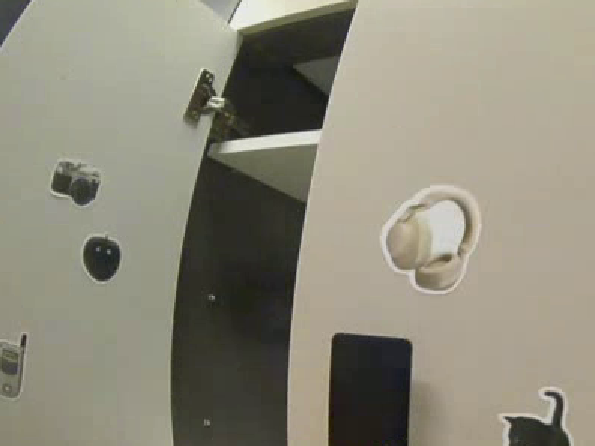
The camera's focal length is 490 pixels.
Measured from the camera, the spot at <493, 401> is 21.5 cm away.
The spot at <277, 410> is at a depth of 63.0 cm.
When the spot at <197, 194> and the spot at <508, 207> are compared by distance to the camera, the closer is the spot at <508, 207>.
From the spot at <197, 194> to the spot at <389, 102> it is 30.9 cm.
The spot at <389, 102> is at a depth of 26.4 cm.
